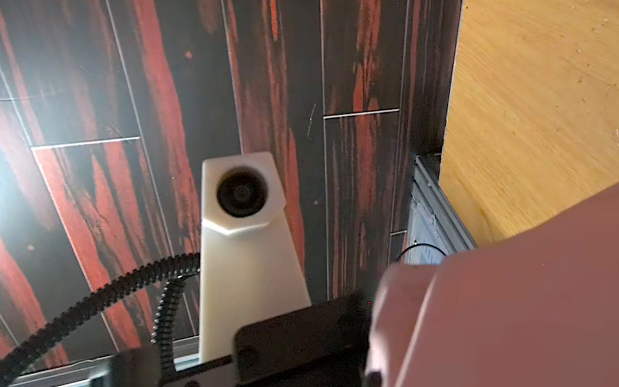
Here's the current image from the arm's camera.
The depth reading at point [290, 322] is 0.18 m.
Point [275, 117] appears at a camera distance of 0.59 m.
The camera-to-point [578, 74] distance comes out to 0.29 m.
